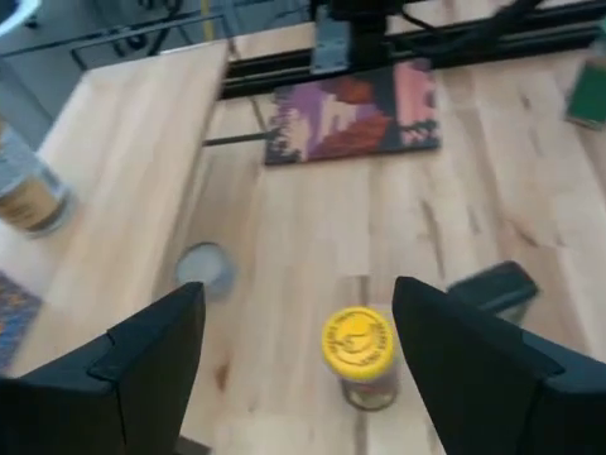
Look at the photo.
Shift the hand to face the jar at column 360, row 362: how much over and up or down in inches?
2in to the right and 4in down

What's the remaining forward stroke to the jar at column 360, row 362 in inches?
roughly 5in

